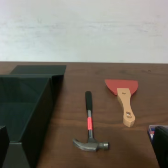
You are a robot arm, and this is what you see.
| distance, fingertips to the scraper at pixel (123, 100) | 29.6 centimeters |
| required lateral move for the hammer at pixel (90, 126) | right |
